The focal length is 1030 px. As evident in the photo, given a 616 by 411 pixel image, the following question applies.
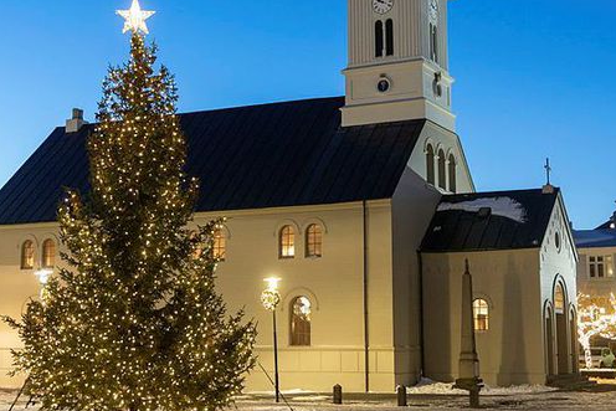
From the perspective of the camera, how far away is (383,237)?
4244 centimetres

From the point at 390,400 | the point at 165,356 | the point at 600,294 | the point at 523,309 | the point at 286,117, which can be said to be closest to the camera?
the point at 165,356

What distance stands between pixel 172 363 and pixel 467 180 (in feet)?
103

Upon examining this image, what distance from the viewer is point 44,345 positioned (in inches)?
925

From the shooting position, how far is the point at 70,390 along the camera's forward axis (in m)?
22.9

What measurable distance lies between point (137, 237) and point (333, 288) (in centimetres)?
2000

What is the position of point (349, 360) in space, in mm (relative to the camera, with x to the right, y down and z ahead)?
(1697, 6332, 42304)

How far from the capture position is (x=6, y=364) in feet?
161

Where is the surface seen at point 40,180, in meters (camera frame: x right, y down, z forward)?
(-13.81, -1.28, 53.02)

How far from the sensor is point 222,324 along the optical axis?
24429mm

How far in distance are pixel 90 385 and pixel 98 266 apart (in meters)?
2.70

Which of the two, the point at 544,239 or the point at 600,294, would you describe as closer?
the point at 544,239

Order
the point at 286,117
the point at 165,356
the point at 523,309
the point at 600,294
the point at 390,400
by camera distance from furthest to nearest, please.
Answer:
the point at 600,294, the point at 286,117, the point at 523,309, the point at 390,400, the point at 165,356

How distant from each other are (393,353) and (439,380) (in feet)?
11.6

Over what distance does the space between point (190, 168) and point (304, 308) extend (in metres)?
9.95

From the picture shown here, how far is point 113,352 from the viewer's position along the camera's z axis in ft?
74.7

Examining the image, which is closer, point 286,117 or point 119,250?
point 119,250

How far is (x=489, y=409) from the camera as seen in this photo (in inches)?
1197

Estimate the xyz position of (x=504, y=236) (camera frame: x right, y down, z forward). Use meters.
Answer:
(8.39, 1.32, 44.05)

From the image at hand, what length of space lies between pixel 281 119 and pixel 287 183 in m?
5.91

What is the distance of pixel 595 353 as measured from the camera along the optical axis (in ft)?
229

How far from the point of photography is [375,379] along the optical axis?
4177 cm

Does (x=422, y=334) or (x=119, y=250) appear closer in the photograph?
(x=119, y=250)
